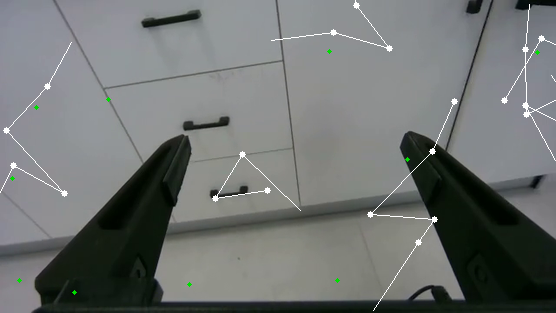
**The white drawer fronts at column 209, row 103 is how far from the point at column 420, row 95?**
Roughly 467 mm

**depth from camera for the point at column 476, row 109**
Roughly 665 mm

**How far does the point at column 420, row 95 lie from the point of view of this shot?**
Roughly 635 mm

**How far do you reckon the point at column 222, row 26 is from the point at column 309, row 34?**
Roughly 164 mm

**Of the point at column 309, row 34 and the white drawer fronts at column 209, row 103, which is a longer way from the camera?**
The white drawer fronts at column 209, row 103

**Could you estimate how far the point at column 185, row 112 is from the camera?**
Roughly 640 mm

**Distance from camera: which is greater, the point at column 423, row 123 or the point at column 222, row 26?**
The point at column 423, row 123

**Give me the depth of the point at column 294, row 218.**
Roughly 922 mm

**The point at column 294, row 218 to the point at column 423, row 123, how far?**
Roughly 466 mm

